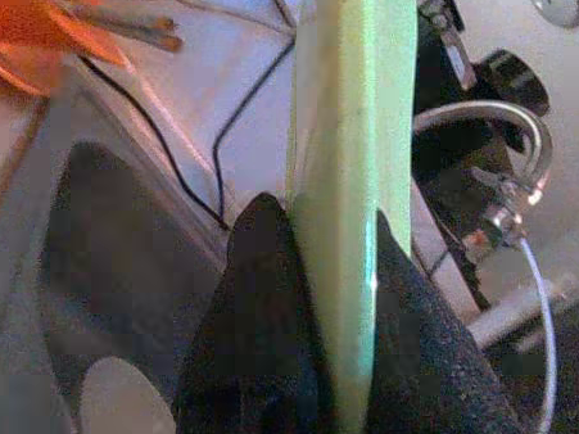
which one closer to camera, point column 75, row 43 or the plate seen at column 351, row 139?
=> The plate seen at column 351, row 139.
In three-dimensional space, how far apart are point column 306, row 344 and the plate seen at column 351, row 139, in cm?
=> 2.5 cm.
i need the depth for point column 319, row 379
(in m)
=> 0.066 m.
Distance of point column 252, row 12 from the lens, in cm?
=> 50.0 cm.
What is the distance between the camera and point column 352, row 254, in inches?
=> 2.5 in.
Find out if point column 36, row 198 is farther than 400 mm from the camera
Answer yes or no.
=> No.
